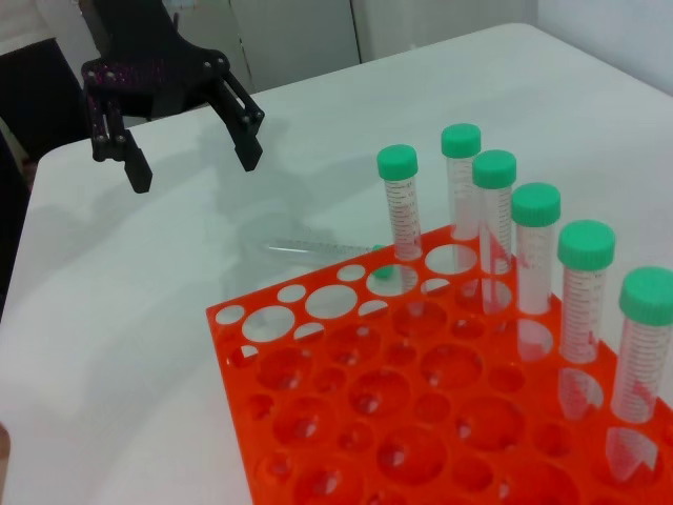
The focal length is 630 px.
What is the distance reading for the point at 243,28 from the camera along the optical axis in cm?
200.8

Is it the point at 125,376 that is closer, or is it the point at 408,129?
the point at 125,376

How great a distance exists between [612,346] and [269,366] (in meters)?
0.20

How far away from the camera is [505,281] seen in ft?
1.12

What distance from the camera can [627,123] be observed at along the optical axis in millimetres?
572

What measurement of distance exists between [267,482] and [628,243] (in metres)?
0.30

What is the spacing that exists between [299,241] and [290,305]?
161 mm

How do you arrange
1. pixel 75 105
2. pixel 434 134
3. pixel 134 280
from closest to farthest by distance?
pixel 134 280, pixel 434 134, pixel 75 105

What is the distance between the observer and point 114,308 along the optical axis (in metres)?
0.48

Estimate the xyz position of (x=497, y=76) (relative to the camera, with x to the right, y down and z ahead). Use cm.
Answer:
(16.8, -19.3, 69.6)

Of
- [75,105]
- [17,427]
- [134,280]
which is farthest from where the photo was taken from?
[75,105]

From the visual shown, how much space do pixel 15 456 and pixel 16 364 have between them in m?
0.08

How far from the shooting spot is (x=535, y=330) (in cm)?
31.6

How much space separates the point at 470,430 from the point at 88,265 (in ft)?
1.20

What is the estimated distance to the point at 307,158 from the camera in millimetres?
620

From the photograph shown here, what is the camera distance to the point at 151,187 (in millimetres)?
617

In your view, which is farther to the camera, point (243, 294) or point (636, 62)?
point (636, 62)

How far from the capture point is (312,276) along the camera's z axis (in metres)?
0.37

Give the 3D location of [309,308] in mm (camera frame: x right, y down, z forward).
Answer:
(-23, 38, 436)

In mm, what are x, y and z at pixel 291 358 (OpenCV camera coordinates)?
(-28, 56, 340)

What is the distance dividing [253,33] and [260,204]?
63.27 inches

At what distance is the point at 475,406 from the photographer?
288mm

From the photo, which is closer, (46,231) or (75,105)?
(46,231)
